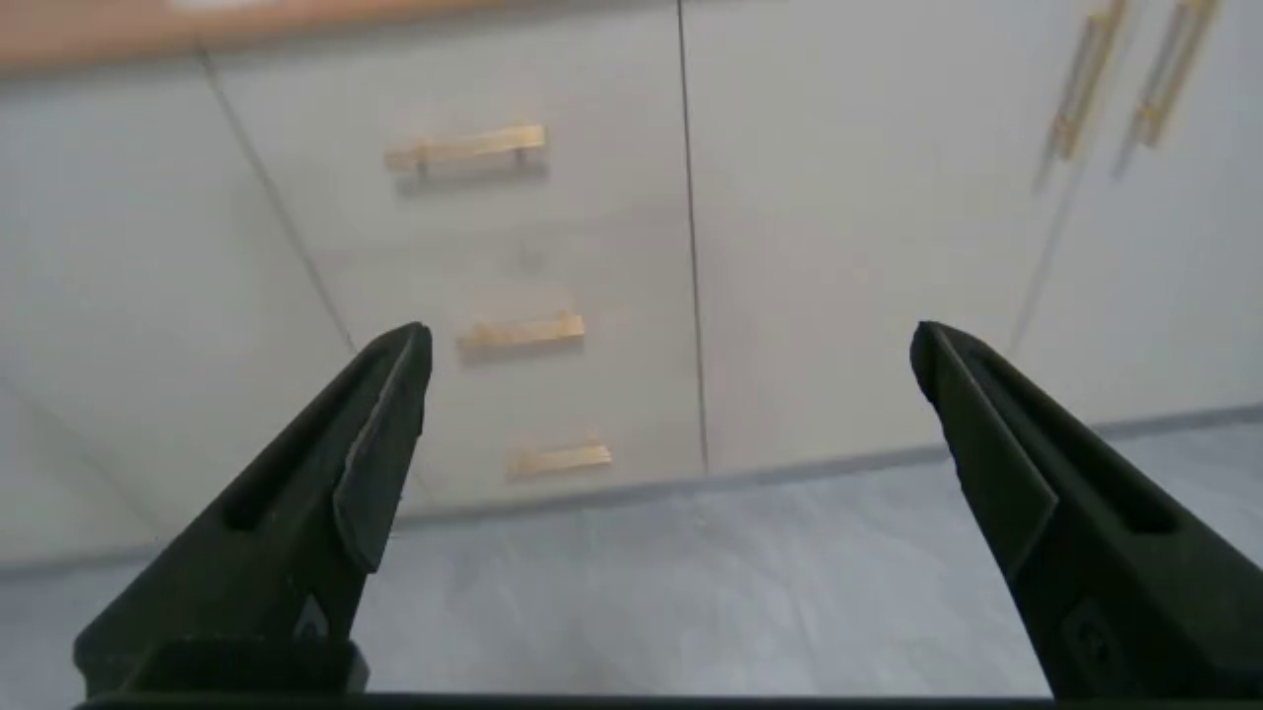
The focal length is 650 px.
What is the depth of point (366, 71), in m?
0.572
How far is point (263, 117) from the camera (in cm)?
58.6
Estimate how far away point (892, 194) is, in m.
0.745
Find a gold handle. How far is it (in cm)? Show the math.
Location: (520, 139)
Edges: (385, 156), (545, 138)
Apparent span = sqrt((545 - 385)^2 + (156 - 138)^2) = 161 px
Physical span ≈ 15.8 cm
Distance = focal length * physical span / apparent span = 650 * 15.8 / 161 = 63.8 cm
